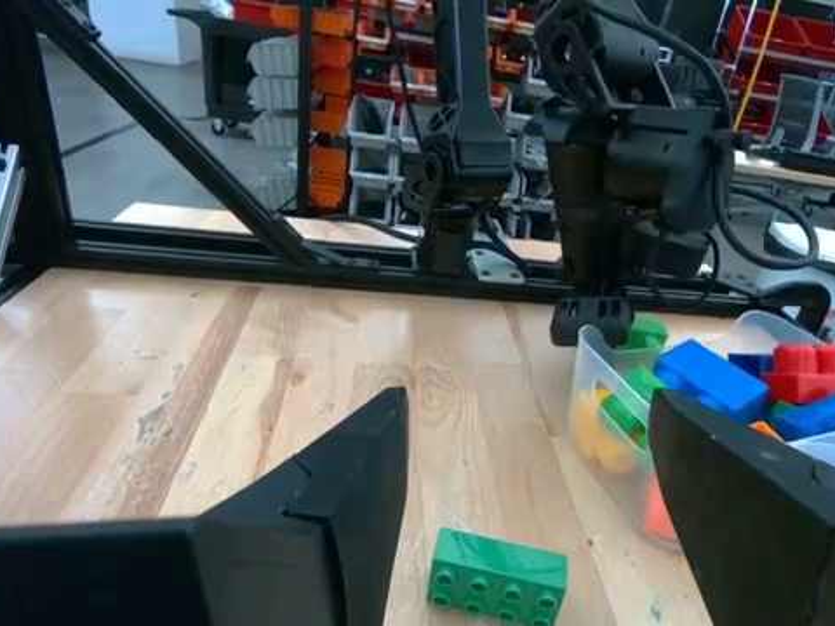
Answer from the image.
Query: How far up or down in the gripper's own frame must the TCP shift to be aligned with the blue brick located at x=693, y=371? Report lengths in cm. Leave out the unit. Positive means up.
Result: -9.5
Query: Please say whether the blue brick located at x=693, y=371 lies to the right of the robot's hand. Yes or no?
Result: Yes.
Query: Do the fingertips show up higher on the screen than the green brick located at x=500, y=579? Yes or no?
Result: Yes.
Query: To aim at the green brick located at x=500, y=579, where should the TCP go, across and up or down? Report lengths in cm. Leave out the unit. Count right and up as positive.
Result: (-0.3, -15.1)
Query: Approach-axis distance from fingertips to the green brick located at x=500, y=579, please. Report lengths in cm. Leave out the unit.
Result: 10.6
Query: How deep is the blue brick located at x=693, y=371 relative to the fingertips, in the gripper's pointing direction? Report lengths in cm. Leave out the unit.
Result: 21.0
